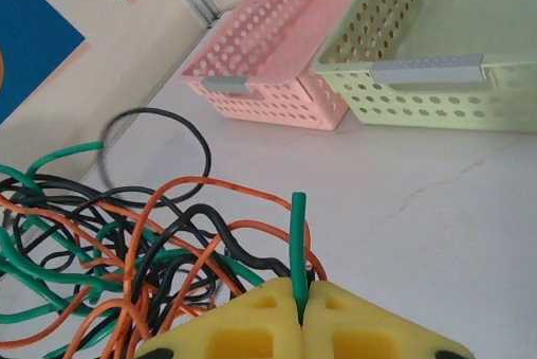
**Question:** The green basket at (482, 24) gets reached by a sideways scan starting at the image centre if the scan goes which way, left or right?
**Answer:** Right

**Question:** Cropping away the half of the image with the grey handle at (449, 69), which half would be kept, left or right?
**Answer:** Left

